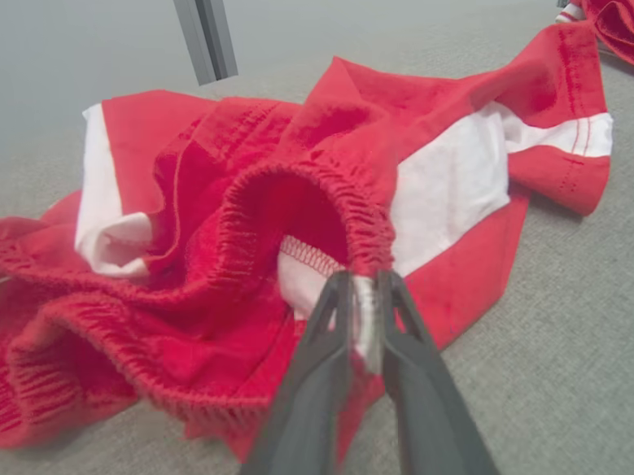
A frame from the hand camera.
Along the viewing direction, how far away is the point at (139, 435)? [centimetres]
12.4 centimetres
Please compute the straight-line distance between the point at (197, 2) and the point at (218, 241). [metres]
0.582 metres
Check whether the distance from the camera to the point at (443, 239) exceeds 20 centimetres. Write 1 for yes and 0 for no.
0
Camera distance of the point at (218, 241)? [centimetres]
12.2 centimetres
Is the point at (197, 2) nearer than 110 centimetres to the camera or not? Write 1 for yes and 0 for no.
1
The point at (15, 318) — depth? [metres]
0.134 metres
